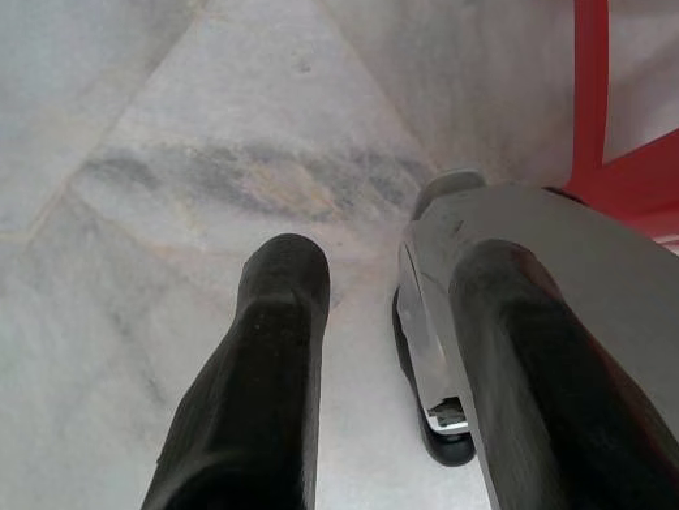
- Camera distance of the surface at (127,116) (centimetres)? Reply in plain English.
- The camera is separated from the surface at (127,116) by 56.3 cm.
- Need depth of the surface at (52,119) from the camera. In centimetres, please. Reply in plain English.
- Looking through the camera, the surface at (52,119) is about 56.8 cm away.
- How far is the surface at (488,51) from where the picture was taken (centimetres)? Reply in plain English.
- In this image, the depth of the surface at (488,51) is roughly 53.2 cm.
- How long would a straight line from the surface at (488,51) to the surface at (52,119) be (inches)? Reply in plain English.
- In the real scene, the surface at (488,51) and the surface at (52,119) are separated by 18.3 in, point to point.
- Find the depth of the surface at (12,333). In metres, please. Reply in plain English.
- The surface at (12,333) appears at a camera distance of 0.582 m.
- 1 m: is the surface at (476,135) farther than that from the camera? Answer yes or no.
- No
